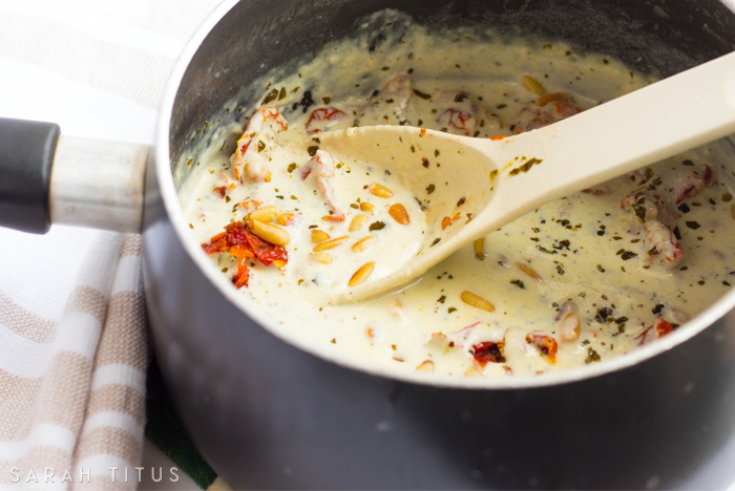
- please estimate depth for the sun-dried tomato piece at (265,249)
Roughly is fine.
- 16 inches.
